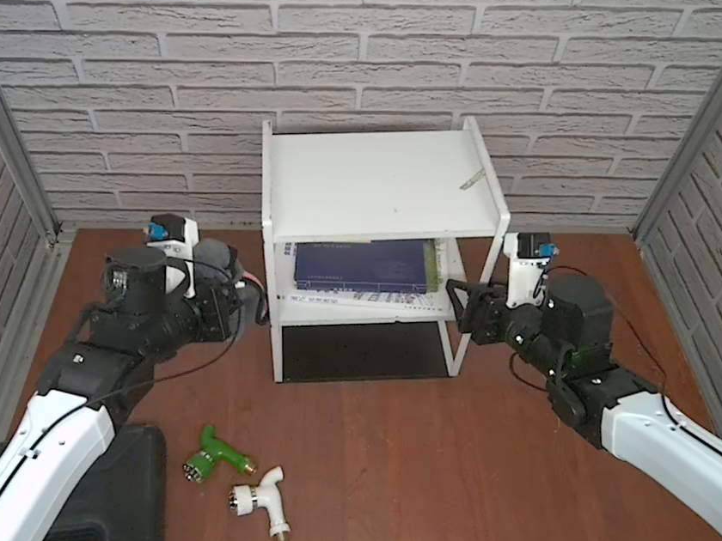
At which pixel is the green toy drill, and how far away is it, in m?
(213, 449), 0.923 m
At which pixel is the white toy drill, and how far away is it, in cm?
(267, 495), 87.1 cm
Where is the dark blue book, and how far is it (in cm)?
(369, 267), 89.6 cm
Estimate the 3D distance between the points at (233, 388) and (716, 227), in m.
0.85
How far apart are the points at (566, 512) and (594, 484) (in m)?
0.07
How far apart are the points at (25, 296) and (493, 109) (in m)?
0.92
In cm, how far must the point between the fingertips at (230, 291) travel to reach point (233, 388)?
26.8
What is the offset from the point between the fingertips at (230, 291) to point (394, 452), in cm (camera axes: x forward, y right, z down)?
15.9, 22.6, 24.5
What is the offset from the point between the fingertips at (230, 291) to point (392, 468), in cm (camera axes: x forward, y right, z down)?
13.9, 22.1, 26.3
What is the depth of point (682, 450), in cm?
53.4
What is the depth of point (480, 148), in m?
0.81
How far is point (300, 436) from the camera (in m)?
0.95
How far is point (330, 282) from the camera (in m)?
0.88
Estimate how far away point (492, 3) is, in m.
0.92
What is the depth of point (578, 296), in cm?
64.8
